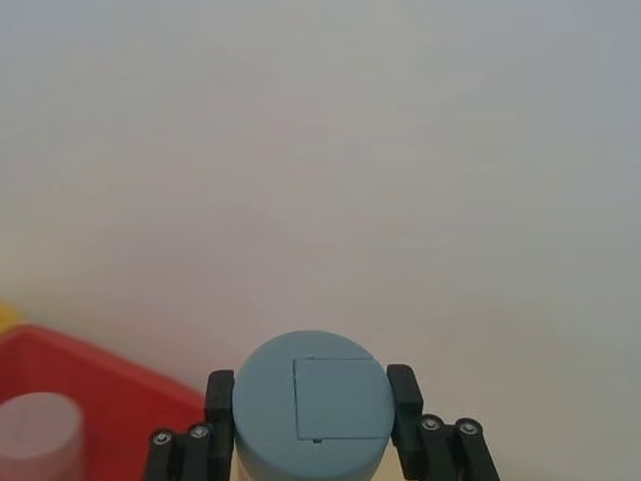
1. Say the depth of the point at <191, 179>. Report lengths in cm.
31.3 cm
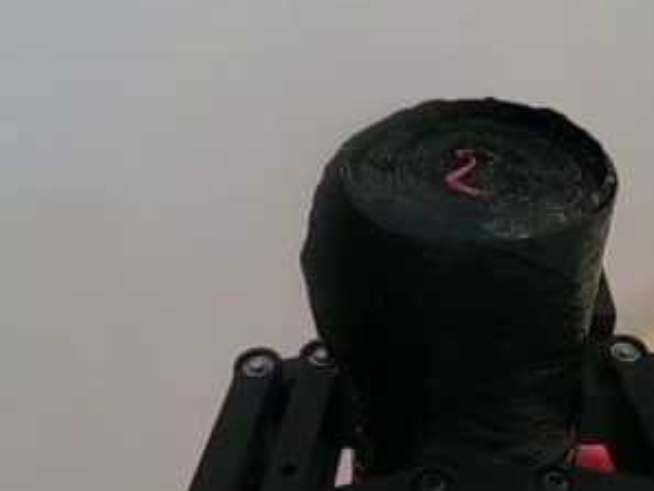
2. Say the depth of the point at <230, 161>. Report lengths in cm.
40.3 cm
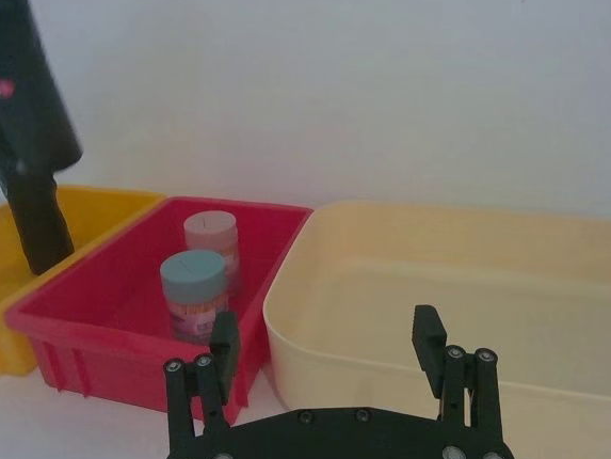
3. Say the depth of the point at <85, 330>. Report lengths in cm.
28.5 cm
